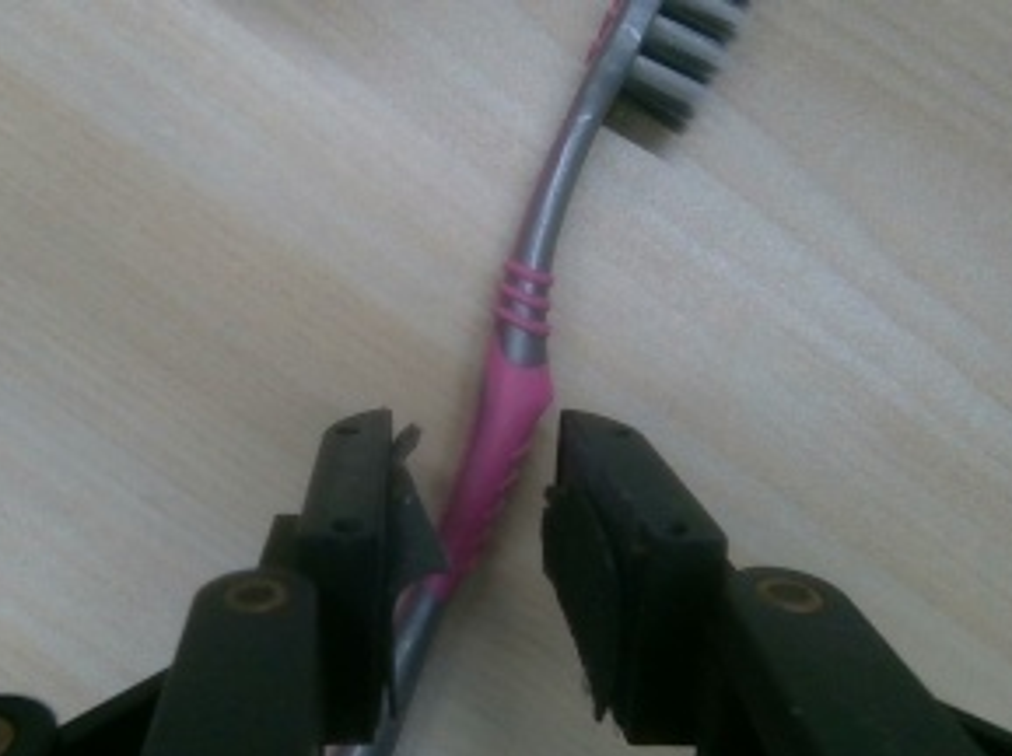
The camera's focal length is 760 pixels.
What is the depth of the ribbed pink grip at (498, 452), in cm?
12.3
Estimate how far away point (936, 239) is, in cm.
11.7
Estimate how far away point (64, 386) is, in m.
0.13
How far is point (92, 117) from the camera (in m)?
0.12
